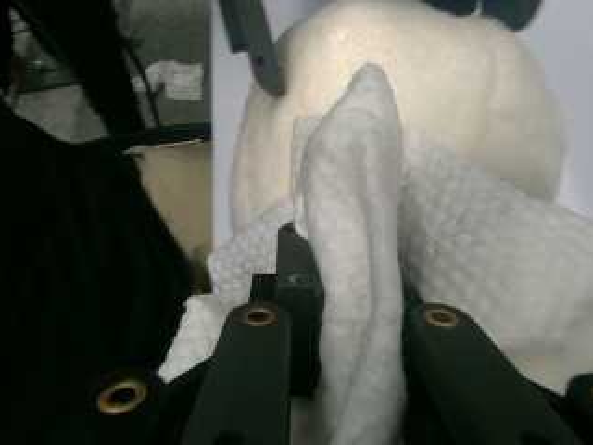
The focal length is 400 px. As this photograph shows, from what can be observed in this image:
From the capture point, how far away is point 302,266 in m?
0.087

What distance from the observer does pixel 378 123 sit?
3.49 inches

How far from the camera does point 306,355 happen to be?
0.265 feet

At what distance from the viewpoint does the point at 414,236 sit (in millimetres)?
103

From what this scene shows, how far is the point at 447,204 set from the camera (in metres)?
0.102

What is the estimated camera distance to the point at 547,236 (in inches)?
3.78

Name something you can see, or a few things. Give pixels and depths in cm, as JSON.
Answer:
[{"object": "wipe", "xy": [356, 241], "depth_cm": 8.4}]

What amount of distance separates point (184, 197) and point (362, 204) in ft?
1.013

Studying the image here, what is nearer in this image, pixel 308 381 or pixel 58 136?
pixel 308 381

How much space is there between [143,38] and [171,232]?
1170 mm

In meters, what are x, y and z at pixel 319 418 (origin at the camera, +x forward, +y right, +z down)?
(0.076, 0.004, 0.037)

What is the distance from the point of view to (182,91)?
1160 millimetres

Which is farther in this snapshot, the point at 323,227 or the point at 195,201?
the point at 195,201

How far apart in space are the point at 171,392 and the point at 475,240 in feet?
0.243

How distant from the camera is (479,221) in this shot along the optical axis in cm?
9.7

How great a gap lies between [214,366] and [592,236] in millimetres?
90

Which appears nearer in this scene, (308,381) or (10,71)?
(308,381)

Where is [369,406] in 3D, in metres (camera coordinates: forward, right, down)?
(0.067, 0.012, 0.031)
